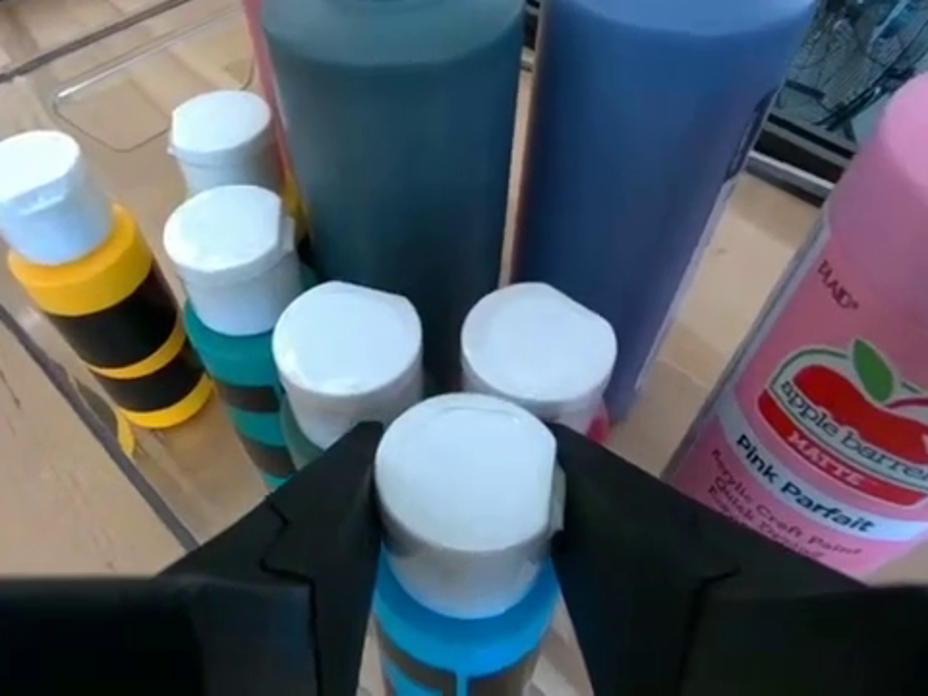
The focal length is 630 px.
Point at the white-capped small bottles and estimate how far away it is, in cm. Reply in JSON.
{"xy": [348, 352], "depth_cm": 11.0}
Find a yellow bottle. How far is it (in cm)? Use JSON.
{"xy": [84, 271], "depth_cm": 16.1}
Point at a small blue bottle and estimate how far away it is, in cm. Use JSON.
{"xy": [461, 580], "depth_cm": 9.0}
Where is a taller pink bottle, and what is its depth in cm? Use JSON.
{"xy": [874, 370], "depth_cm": 9.3}
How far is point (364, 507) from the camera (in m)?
0.083
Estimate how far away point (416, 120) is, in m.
0.113
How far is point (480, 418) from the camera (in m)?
0.095
